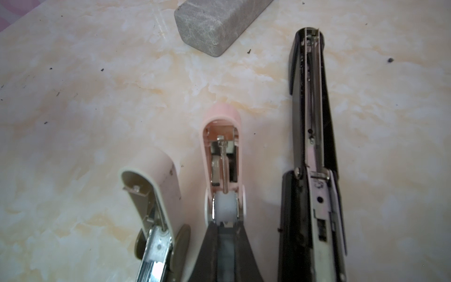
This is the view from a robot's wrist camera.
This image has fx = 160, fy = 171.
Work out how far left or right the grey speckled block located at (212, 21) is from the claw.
1.0 centimeters left
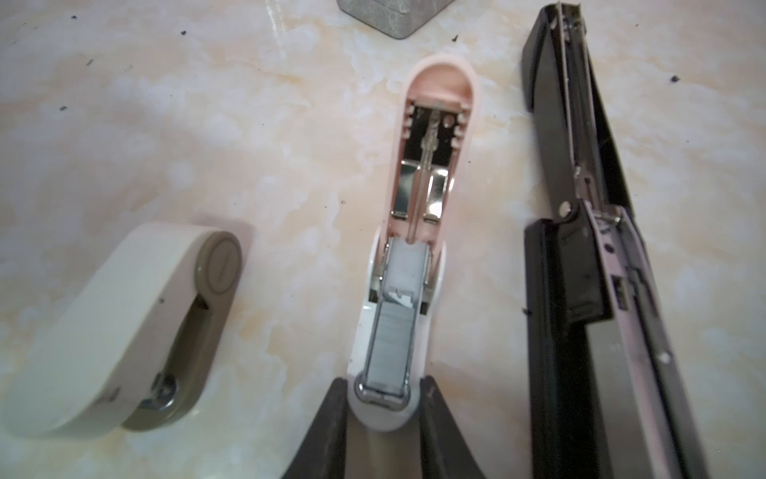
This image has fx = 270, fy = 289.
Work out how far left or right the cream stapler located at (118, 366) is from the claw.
6.6 centimeters left
